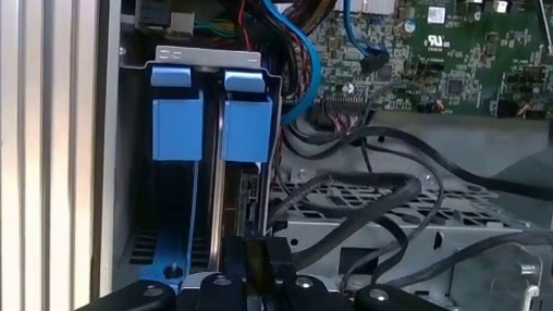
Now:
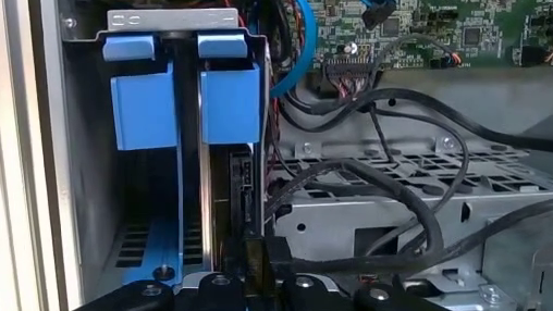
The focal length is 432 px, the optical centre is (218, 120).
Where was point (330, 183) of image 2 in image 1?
[322, 205]
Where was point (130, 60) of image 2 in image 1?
[170, 87]
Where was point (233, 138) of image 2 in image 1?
[246, 157]
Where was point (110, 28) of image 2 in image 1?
[157, 60]
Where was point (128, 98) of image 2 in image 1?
[166, 117]
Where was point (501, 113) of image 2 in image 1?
[477, 157]
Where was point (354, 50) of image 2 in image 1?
[350, 90]
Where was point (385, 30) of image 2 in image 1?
[379, 75]
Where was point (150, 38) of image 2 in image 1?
[188, 70]
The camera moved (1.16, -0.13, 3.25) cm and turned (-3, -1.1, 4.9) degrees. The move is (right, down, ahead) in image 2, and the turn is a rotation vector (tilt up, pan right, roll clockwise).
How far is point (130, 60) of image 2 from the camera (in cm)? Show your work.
In image 1: (170, 87)
Lens distortion: small
Without the rotation = (170, 87) rotated by (3, 1.1, -4.9) degrees = (175, 68)
Shift in x = 175 - 130 = 45 px
Pixels from centre = 175 - 218 = -43 px
Depth = (focal length * move right - pixels from centre * move ahead) / shift = (432 * 1.16 - (-43) * 3.25) / 45 = (501.12 - (-139.75)) / 45 = 640.87 / 45 = 14.2 cm
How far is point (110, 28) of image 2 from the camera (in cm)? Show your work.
In image 1: (157, 60)
Lens distortion: small
Without the rotation = (157, 60) rotated by (3, 1.1, -4.9) degrees = (159, 42)
Shift in x = 159 - 110 = 49 px
Pixels from centre = 159 - 218 = -59 px
Depth = (focal length * move right - pixels from centre * move ahead) / shift = (432 * 1.16 - (-59) * 3.25) / 49 = (501.12 - (-191.75)) / 49 = 692.87 / 49 = 14.1 cm
